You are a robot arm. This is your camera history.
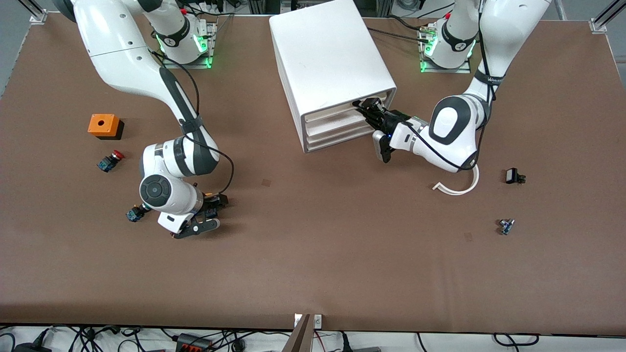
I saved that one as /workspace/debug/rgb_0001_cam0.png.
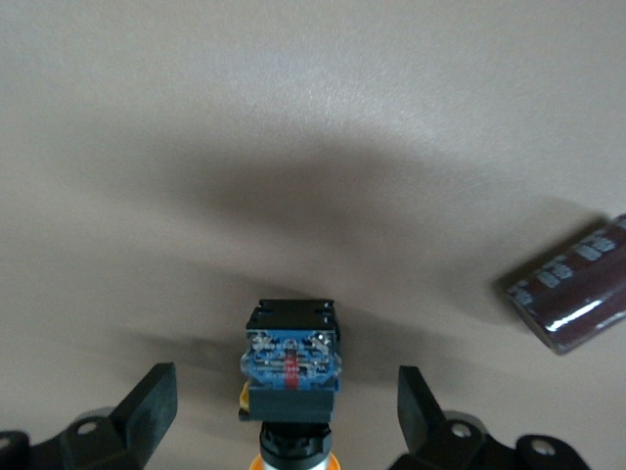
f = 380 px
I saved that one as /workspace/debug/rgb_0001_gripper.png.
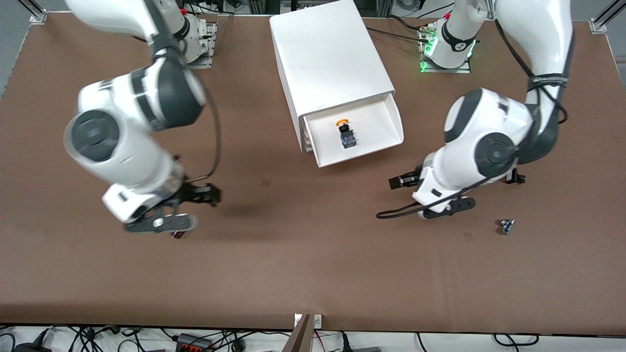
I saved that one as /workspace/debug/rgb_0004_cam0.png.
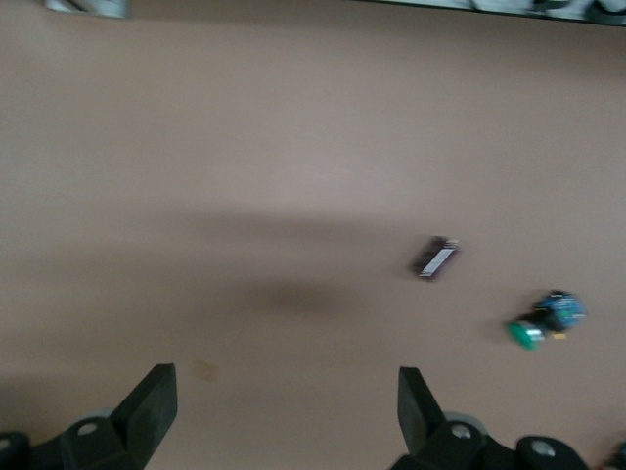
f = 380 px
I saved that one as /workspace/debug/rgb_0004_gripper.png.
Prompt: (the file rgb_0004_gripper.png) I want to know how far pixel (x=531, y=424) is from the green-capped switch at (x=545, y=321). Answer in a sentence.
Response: A string stretched from pixel (x=531, y=424) to the green-capped switch at (x=545, y=321) would measure 14.6 centimetres.

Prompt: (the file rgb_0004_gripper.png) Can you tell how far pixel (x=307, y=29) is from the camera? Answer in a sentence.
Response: Relative to the camera, pixel (x=307, y=29) sits at a depth of 43.3 centimetres.

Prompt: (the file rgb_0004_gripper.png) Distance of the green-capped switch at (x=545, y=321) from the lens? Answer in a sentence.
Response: Relative to the camera, the green-capped switch at (x=545, y=321) sits at a depth of 44.6 centimetres.

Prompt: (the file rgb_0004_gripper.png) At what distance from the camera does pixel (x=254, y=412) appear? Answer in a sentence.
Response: From the lens, pixel (x=254, y=412) is about 48.4 centimetres away.

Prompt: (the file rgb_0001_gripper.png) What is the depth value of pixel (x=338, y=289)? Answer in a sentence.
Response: Pixel (x=338, y=289) appears at a camera distance of 15.9 centimetres.

